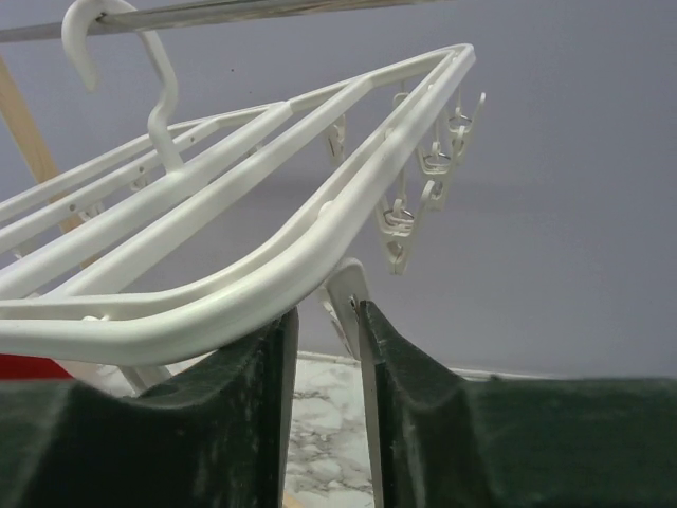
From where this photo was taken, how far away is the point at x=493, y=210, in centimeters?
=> ~53.0 cm
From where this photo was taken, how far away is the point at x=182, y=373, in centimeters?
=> ~8.3 cm
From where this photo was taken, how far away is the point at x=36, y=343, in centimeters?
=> ~12.2 cm
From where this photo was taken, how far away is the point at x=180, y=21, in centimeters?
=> ~20.5 cm
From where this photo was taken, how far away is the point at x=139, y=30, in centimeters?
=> ~23.3 cm
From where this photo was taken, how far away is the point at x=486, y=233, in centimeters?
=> ~55.1 cm
